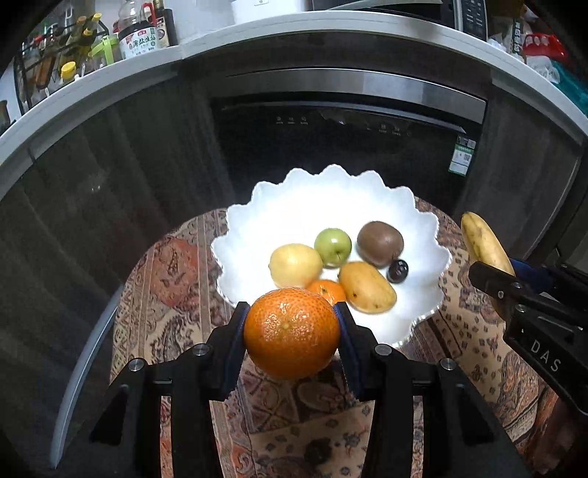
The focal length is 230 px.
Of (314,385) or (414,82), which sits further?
(414,82)

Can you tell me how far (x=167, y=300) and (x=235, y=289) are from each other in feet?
0.44

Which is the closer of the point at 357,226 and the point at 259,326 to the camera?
the point at 259,326

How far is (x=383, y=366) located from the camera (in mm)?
67

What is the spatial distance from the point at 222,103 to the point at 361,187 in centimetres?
37.8

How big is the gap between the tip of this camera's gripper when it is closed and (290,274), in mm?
117

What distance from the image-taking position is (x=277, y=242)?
324 millimetres

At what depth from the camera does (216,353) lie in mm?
75

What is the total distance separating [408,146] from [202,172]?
19.91 inches

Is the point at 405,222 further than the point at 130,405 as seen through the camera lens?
Yes

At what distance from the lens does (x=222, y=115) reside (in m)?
0.46

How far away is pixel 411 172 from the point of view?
0.41 meters

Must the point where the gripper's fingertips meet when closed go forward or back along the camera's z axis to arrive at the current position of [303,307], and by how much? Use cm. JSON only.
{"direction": "back", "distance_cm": 3.5}

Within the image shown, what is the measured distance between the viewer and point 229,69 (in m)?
0.36

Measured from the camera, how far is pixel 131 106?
28.4 centimetres

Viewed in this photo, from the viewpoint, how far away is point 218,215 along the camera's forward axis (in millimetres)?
403

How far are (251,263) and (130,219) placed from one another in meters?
0.30

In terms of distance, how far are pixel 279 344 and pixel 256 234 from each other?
238 mm

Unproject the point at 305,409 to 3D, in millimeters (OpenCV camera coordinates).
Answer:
(15, 164, 191)

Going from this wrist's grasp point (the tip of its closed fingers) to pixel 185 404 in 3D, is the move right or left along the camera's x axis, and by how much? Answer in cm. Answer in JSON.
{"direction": "left", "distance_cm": 3.0}

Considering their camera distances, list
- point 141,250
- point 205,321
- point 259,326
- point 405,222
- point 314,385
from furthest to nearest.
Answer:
point 141,250, point 405,222, point 205,321, point 314,385, point 259,326

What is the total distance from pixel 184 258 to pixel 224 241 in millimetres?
116

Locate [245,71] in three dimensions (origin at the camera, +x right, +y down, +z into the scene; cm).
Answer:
(-9.6, -37.2, 35.8)

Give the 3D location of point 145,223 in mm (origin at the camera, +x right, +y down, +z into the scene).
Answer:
(-315, -57, 416)

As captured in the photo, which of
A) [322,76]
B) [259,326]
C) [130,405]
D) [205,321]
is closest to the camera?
[130,405]

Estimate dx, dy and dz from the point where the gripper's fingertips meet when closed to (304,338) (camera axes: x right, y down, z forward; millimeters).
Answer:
(6, 1, -44)

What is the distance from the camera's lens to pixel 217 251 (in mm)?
256
